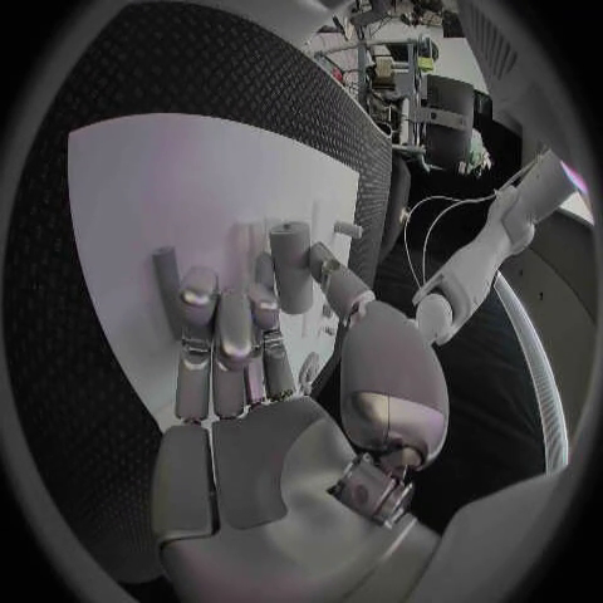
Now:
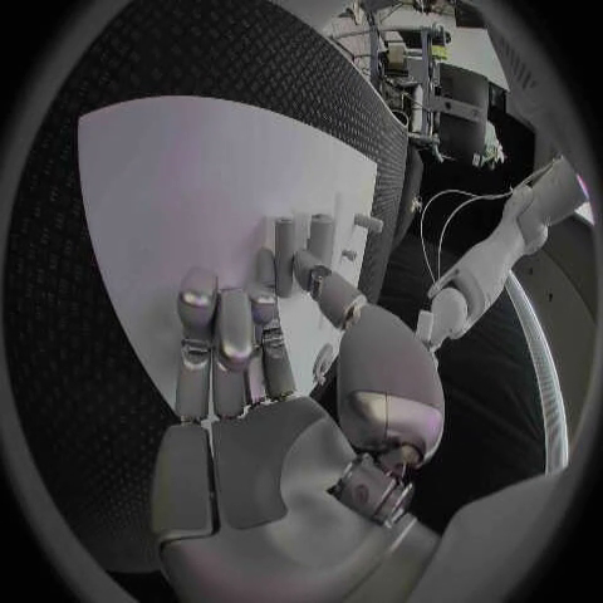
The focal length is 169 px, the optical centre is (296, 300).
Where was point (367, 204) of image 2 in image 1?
[350, 213]
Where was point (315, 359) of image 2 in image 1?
[301, 368]
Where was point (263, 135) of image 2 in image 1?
[243, 148]
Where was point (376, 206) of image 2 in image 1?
[359, 215]
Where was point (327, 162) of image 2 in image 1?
[307, 173]
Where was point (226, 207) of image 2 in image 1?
[208, 216]
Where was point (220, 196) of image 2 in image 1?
[202, 205]
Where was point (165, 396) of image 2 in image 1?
[149, 397]
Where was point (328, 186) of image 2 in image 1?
[309, 196]
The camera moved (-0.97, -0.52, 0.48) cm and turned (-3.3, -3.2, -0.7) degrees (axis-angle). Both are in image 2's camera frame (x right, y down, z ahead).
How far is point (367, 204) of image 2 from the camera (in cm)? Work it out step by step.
Same point in image 1: (350, 213)
Lens distortion: too large to triangulate
Depth by eye ≈ 27.2 cm
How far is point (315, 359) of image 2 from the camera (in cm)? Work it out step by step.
Same point in image 1: (301, 368)
Lens distortion: too large to triangulate
Depth by eye ≈ 31.1 cm
